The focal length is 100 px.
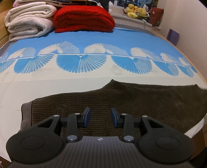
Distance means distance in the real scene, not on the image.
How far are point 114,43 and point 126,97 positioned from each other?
1.686 ft

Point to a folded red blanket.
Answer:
(84, 19)

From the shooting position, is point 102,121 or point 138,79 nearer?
point 102,121

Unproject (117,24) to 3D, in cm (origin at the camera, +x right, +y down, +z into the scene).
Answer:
(22.0, -86.8, 112.7)

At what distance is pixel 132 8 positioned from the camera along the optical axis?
1.150m

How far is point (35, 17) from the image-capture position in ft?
1.788

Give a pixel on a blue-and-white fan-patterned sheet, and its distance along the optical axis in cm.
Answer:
(90,38), 68.5 cm

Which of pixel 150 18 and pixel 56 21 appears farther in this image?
pixel 150 18

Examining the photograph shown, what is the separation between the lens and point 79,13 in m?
0.626

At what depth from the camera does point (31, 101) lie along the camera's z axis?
227 millimetres

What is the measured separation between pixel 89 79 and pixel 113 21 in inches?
28.38

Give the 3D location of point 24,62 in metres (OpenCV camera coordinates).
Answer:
(-0.452, -0.146, 0.426)

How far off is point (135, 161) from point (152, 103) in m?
0.342

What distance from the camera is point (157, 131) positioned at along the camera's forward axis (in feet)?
0.204

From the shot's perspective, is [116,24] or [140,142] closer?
[140,142]

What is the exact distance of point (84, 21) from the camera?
0.715 meters

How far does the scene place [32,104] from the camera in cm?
22.3

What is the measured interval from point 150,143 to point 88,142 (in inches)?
1.65

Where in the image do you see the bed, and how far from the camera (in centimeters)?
(51,89), 33.7 centimeters

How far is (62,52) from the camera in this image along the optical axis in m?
0.515
